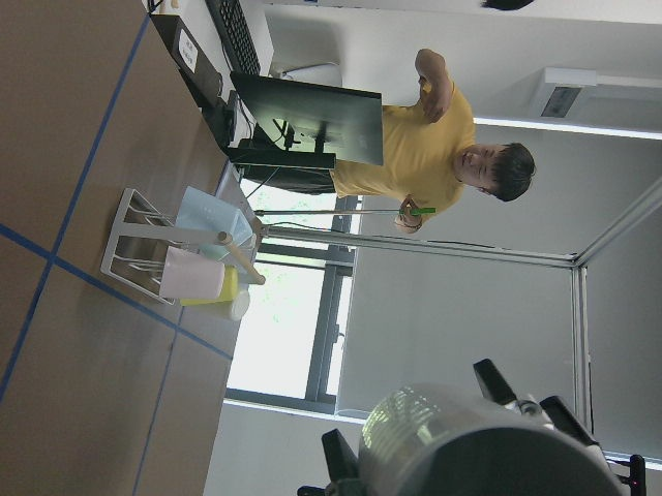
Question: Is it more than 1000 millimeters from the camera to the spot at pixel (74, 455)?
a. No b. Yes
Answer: a

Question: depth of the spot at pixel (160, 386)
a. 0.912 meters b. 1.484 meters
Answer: a

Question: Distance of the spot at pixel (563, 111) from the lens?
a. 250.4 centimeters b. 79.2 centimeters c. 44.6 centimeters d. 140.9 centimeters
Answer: a

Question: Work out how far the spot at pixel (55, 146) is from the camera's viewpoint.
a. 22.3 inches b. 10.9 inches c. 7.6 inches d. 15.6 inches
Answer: a

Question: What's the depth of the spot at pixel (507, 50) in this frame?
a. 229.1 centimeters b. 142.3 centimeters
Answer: a

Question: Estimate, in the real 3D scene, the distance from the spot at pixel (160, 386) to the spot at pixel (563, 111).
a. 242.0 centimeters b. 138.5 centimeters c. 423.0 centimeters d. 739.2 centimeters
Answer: a

